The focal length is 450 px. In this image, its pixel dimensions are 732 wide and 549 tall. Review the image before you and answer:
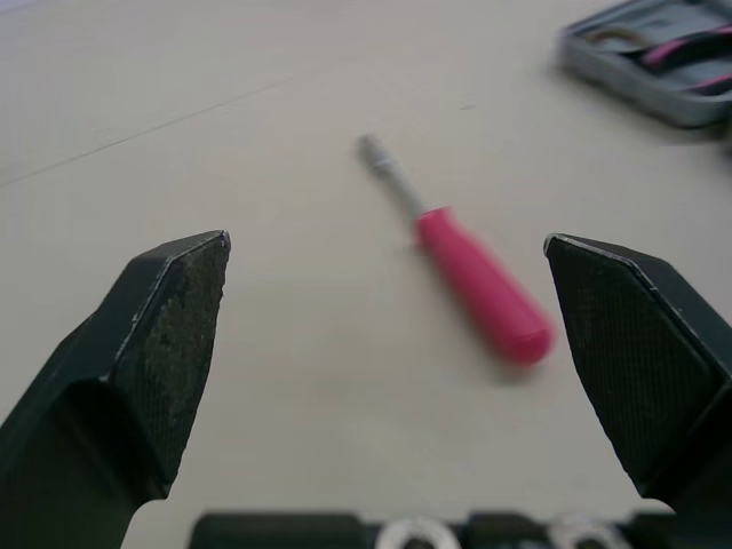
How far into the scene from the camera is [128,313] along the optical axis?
0.199 feet

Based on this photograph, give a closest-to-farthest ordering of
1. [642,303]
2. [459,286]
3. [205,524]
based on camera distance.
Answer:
1. [205,524]
2. [642,303]
3. [459,286]

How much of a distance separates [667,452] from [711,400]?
12 mm

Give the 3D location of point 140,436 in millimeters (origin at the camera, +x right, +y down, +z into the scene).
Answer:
(-30, 22, 60)

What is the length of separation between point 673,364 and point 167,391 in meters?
0.07

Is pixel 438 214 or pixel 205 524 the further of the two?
pixel 438 214

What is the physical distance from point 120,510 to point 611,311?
80 millimetres

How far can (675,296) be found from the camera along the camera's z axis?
6.4 cm

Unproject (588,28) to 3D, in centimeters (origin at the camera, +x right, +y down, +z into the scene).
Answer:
(17.3, -19.1, 34.4)

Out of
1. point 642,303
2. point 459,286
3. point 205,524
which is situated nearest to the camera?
point 205,524

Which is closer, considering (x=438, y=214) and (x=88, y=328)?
(x=88, y=328)

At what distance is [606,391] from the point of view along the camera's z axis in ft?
0.25

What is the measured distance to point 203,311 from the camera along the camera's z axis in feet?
0.27

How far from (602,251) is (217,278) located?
0.07 meters

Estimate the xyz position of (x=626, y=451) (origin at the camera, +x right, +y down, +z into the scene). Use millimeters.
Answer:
(41, 28, 70)

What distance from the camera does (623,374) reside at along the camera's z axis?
0.231ft

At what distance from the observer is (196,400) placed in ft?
0.26

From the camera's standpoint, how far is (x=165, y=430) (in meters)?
0.07

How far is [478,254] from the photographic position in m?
0.21

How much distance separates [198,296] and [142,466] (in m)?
0.03

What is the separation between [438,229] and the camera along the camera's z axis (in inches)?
9.02
